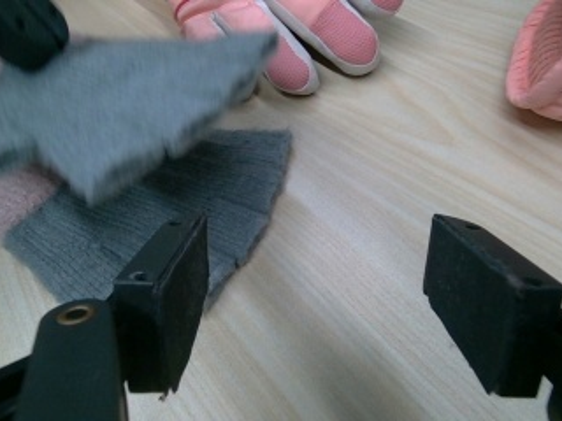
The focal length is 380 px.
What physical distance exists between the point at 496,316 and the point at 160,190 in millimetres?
152

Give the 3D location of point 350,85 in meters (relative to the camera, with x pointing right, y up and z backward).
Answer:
(0.039, 0.070, -0.212)

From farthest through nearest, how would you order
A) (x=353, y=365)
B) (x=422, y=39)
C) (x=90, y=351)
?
(x=422, y=39)
(x=353, y=365)
(x=90, y=351)

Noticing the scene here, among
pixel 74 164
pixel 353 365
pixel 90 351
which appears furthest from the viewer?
pixel 353 365

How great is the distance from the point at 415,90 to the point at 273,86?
7.8cm

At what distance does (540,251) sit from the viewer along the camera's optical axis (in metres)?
0.145

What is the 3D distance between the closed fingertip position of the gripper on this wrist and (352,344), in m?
0.050

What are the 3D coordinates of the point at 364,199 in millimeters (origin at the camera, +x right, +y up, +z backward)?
(37, 5, -169)

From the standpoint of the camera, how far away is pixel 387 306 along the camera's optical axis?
141 mm

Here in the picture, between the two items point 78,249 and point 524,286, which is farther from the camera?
point 78,249

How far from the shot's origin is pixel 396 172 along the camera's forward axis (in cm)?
17.5

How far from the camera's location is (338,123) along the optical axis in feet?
0.646

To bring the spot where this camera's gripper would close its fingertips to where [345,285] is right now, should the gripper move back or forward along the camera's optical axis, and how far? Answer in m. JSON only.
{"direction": "forward", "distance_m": 0.036}

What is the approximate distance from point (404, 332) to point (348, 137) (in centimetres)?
9.8

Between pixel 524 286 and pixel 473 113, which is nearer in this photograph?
pixel 524 286

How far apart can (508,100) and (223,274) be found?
0.163 m

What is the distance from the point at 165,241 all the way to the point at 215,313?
0.073 m

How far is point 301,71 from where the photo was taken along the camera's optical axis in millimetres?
199

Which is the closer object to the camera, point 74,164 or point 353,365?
point 74,164

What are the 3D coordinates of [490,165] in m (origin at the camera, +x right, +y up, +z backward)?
(0.094, 0.020, -0.170)

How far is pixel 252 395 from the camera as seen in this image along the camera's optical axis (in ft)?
0.426

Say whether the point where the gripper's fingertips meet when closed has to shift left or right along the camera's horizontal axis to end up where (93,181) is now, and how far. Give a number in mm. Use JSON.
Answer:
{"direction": "left", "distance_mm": 58}

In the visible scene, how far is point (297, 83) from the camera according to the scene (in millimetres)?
201

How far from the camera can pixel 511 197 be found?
160 mm

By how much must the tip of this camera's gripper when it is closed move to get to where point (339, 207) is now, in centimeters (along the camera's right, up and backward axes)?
(1.7, 0.8, -5.6)

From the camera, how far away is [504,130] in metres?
0.180

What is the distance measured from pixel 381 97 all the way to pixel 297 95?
0.046 m
